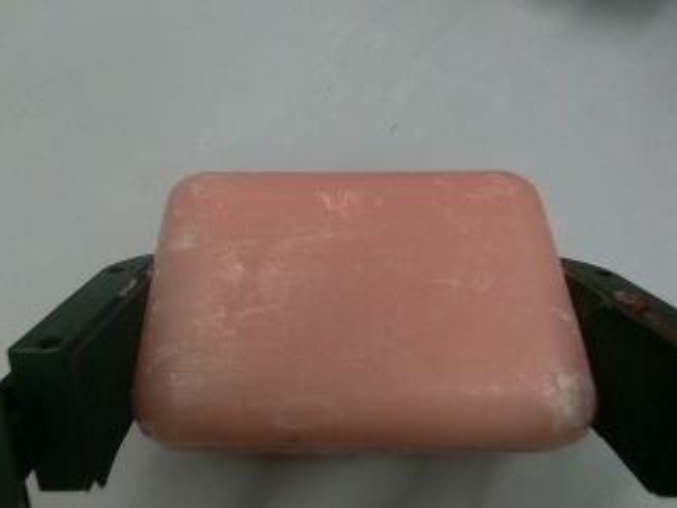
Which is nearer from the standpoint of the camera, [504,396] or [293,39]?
[504,396]

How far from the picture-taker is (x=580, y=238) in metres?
0.131

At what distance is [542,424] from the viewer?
7.1 centimetres

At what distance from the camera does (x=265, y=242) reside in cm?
8.1

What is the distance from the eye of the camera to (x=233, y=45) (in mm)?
163

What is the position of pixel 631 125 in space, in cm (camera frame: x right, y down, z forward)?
(9.1, -4.0, 14.9)

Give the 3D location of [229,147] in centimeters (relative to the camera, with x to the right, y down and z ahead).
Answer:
(-3.4, -3.3, 14.2)

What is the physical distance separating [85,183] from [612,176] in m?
0.157

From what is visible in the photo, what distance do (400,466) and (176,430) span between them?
5.5 centimetres

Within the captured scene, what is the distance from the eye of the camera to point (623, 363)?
7.5 cm

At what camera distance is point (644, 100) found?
154 mm

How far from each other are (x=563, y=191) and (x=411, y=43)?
7.4 centimetres

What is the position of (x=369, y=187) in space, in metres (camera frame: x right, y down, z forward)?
(0.006, -0.013, 0.087)

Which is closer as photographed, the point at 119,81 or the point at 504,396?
the point at 504,396

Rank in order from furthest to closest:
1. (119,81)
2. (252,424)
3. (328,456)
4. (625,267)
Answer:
(119,81), (625,267), (328,456), (252,424)

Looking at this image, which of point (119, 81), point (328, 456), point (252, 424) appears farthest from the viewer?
point (119, 81)

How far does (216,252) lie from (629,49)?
16.4cm

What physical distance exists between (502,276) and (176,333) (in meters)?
0.055

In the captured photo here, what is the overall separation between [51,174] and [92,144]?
15 mm

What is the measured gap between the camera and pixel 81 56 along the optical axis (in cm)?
15.9

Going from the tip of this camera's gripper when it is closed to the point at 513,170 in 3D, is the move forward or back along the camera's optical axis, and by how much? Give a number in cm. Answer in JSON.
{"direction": "forward", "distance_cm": 2.6}

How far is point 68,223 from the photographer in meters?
0.128

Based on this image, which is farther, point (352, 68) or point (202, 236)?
point (352, 68)

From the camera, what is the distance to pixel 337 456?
10.3 cm

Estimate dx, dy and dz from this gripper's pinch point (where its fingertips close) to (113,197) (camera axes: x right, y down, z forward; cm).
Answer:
(-6.8, -2.4, 1.8)

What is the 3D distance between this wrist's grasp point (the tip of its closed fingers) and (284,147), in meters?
0.053

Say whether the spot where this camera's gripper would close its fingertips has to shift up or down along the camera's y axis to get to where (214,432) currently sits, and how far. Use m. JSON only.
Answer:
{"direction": "down", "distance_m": 0.020}
